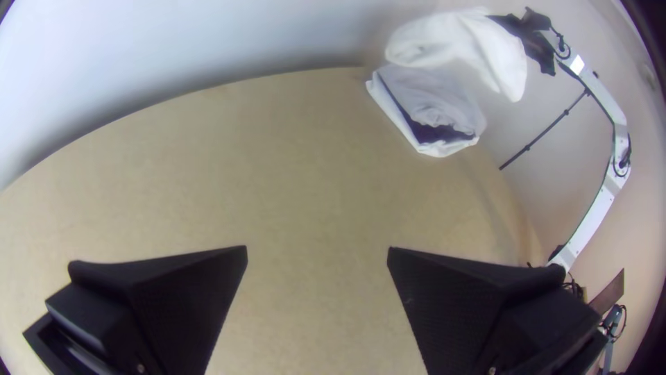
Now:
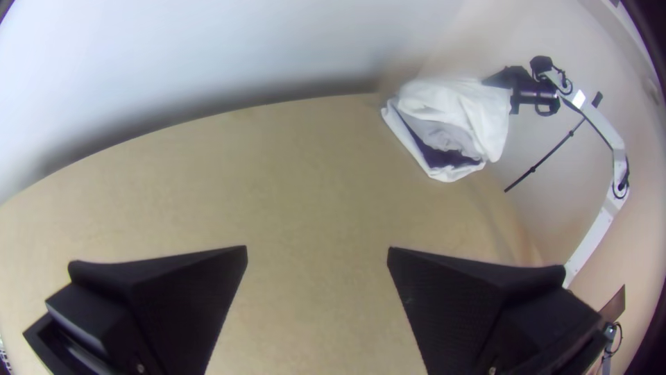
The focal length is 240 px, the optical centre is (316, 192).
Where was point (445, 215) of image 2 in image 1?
[437, 193]
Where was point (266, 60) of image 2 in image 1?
[244, 38]
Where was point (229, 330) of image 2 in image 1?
hidden
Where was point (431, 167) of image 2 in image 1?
[420, 142]
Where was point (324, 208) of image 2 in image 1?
[303, 188]
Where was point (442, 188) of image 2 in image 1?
[433, 165]
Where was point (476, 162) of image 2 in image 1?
[469, 136]
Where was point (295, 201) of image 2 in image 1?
[271, 181]
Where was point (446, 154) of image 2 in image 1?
[436, 129]
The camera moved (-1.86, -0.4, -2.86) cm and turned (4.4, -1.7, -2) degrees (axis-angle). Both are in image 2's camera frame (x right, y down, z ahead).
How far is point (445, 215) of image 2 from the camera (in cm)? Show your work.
Same point in image 1: (437, 193)
Lens distortion: too large to triangulate
Depth by eye ≈ 41.2 cm
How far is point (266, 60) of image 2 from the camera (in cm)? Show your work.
Same point in image 1: (244, 38)
Lens distortion: too large to triangulate
Depth by eye ≈ 53.3 cm
